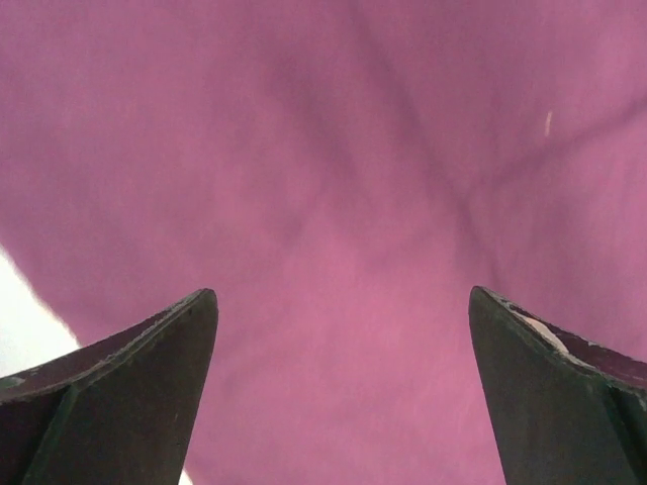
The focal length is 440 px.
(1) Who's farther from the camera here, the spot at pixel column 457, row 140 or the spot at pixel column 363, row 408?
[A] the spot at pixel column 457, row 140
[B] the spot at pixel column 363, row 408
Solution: [B] the spot at pixel column 363, row 408
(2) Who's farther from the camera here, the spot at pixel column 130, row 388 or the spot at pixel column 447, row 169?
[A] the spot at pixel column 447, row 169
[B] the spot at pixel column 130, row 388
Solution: [A] the spot at pixel column 447, row 169
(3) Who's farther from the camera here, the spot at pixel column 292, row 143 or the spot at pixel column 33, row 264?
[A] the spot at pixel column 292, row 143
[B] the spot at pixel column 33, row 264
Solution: [B] the spot at pixel column 33, row 264
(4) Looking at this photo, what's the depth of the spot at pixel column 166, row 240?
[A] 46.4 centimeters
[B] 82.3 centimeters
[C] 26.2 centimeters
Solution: [C] 26.2 centimeters
